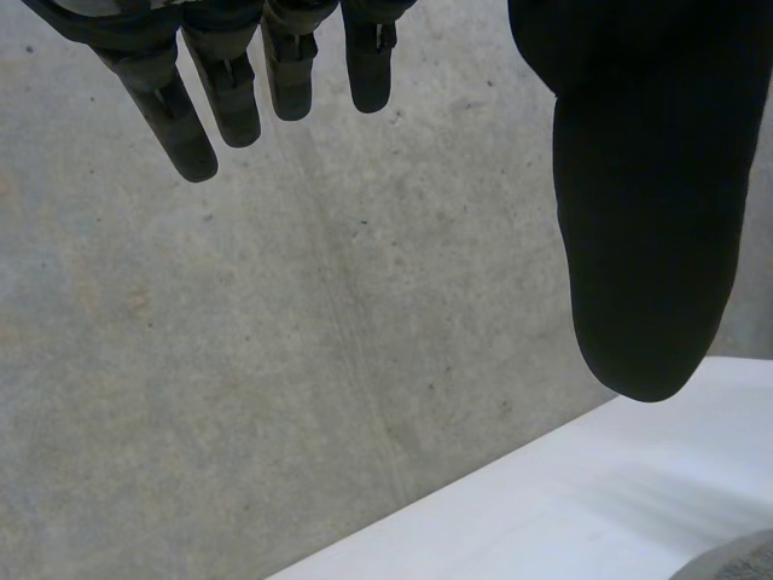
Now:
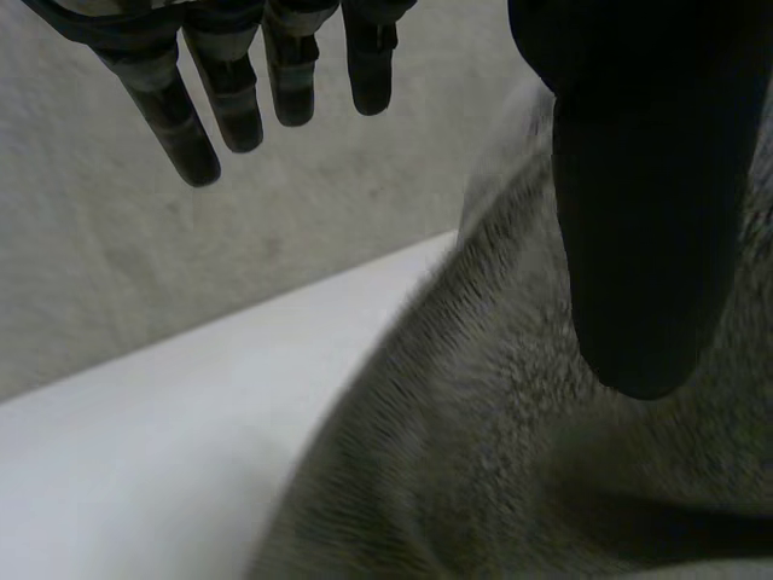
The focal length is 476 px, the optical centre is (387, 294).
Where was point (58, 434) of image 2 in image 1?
out of view
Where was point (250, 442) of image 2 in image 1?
out of view
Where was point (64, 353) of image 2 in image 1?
[362, 508]
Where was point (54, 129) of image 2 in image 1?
[356, 345]
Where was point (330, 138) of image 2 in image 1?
[548, 306]
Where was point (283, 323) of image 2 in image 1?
[527, 489]
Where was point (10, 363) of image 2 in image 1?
[331, 517]
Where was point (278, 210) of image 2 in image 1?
[508, 376]
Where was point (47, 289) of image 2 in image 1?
[352, 460]
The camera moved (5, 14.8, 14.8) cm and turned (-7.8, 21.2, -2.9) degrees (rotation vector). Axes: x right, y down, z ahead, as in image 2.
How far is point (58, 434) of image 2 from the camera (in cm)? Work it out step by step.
Same point in image 1: out of view, so can't triangulate
Estimated depth: about 41.0 cm
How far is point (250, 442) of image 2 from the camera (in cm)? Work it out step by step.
Same point in image 1: out of view, so can't triangulate
Estimated depth: about 33.9 cm
